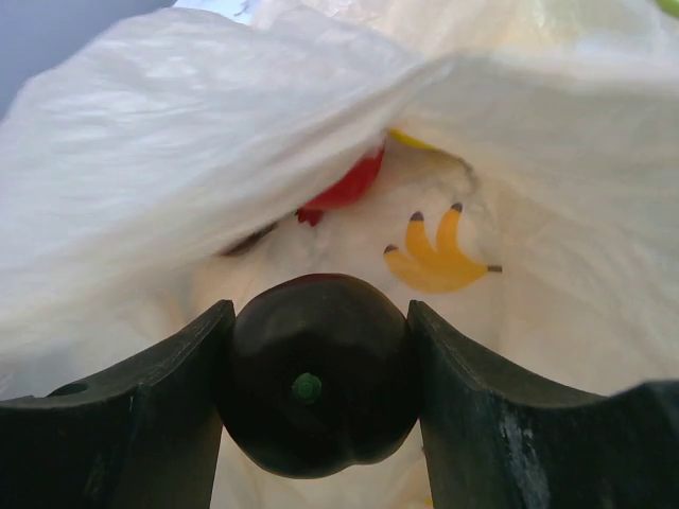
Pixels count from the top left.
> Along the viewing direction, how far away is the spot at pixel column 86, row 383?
8.0 cm.
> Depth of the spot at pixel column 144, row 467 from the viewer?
7.7 cm.
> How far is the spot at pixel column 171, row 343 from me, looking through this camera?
10.4 cm.
